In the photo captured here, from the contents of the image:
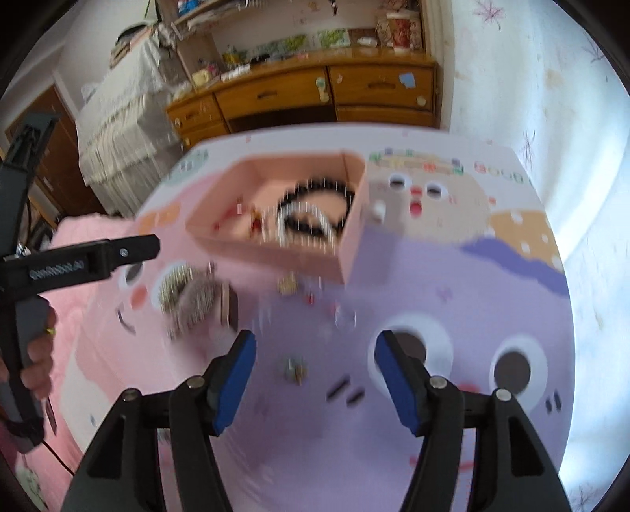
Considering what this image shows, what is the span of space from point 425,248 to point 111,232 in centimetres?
94.9

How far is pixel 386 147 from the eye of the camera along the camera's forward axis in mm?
311

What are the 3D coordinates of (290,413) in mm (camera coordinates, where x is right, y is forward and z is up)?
(-19, 159, -107)

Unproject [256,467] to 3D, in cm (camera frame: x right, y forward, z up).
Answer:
(-4.7, 13.8, -15.3)

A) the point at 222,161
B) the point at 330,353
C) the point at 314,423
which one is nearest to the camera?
the point at 314,423

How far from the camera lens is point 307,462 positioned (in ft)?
0.446

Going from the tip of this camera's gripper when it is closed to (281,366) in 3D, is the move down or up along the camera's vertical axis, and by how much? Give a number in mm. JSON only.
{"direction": "down", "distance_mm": 39}

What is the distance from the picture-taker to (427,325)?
6.84 inches

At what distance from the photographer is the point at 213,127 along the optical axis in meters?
0.898

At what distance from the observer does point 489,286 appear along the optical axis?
0.176 metres

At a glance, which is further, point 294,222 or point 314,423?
point 294,222

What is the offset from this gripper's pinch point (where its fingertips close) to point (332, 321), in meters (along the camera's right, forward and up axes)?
(0.013, 0.064, -0.004)

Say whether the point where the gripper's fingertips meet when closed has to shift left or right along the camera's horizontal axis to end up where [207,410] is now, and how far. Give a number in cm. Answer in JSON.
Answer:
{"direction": "left", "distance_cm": 3.6}

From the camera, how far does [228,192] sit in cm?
28.1

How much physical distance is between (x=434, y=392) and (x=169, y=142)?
1.480m

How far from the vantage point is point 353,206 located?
0.606 feet

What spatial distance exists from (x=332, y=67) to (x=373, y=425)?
87.6cm

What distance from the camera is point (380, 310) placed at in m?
0.189

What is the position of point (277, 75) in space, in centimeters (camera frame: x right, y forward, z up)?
(-13.5, 63.3, 69.0)

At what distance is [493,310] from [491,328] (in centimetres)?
1.7

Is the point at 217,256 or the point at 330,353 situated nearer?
the point at 330,353

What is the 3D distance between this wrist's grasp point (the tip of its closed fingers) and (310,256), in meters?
0.071

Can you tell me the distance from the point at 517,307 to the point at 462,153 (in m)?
0.243

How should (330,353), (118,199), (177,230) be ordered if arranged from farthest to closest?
1. (118,199)
2. (177,230)
3. (330,353)

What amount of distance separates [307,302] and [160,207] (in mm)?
345

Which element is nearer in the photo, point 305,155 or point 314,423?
point 314,423

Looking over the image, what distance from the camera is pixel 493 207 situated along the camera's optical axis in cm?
21.8
